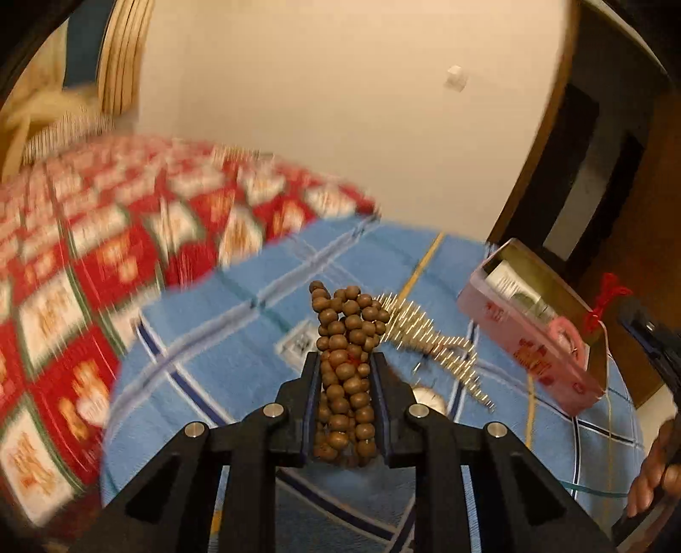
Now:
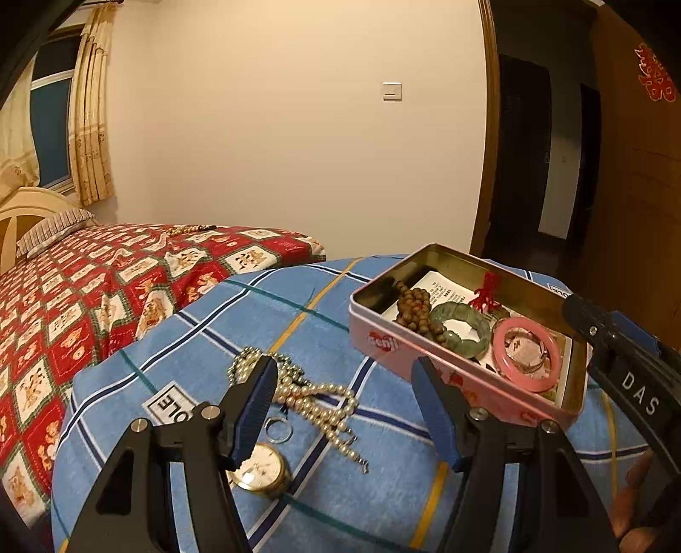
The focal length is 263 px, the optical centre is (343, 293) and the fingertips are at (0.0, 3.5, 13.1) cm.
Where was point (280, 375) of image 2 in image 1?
[425, 325]
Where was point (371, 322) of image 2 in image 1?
[487, 295]
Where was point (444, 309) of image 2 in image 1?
[520, 297]
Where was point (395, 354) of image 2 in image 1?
[502, 324]
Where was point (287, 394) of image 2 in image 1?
[434, 344]
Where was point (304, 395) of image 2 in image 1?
[444, 345]
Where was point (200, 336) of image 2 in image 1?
[328, 271]
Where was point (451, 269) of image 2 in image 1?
[519, 264]
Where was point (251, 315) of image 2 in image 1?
[373, 259]
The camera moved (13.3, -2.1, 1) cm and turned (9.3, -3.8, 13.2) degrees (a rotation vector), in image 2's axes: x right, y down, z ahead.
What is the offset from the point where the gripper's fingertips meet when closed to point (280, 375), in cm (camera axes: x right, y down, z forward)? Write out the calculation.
In image 1: (425, 325)
Lens distortion: small
Corrected for the turn = (425, 325) rotated by (-9.3, 3.8, -13.2) degrees = (458, 348)
Parallax in x = 458 - 280 = 178 px
Pixels from centre = 458 - 343 = 115 px
Depth = (focal length × move right - pixels from centre × move ahead) / parallax = (263 × 13.3 - 115 × 1) / 178 = (3497.9 - 115) / 178 = 3382.9 / 178 = 19.0 cm
Right of the camera ≈ -4.8 cm
Down from the camera ≈ 6.3 cm
From the fingertips = (right, down, depth) - fingertips = (-4.8, 6.3, 19.0) - (0.0, 3.5, 13.1) = (-4.8, 2.8, 5.9) cm
If I closed now, would that point be between the fingertips? no
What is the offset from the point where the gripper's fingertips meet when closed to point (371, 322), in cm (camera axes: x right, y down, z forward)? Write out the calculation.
In image 1: (487, 295)
Lens distortion: too large to triangulate
Depth ≈ 19.7 cm
Right of the camera = (x - centre x) × depth / focal length = (371 - 343) × 19.7 / 263 = 2.1 cm
Down from the camera = (y - centre y) × depth / focal length = (322 - 293) × 19.7 / 263 = 2.2 cm
From the fingertips = (right, down, depth) - fingertips = (2.1, 2.2, 19.7) - (0.0, 3.5, 13.1) = (2.1, -1.3, 6.6) cm
If I closed now, would that point be between the fingertips? no
